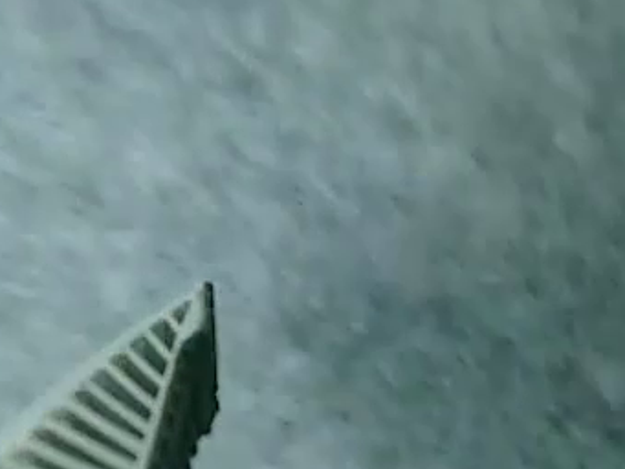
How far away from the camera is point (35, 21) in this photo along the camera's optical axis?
0.541ft

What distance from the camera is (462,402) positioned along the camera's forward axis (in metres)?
0.17

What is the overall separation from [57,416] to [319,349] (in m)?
0.08

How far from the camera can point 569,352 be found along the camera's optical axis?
17.3 centimetres

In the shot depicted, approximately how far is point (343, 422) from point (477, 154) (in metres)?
0.06

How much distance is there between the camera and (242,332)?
17.1cm

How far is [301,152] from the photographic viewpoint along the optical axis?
16.8 cm

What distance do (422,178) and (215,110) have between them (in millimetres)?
43

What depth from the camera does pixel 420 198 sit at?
16.6cm

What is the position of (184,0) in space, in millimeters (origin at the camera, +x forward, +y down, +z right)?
(165, -47, -26)

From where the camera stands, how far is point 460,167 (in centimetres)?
16.5

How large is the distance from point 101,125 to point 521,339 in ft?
0.31

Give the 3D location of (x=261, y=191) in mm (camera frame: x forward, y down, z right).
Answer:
(170, -9, -10)

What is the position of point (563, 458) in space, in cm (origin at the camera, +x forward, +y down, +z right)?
(17.9, 4.7, 5.3)

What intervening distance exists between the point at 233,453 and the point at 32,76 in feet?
0.29

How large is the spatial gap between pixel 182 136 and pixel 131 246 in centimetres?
2.6

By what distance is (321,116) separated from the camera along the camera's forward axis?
0.17 meters

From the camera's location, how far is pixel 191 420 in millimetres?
110
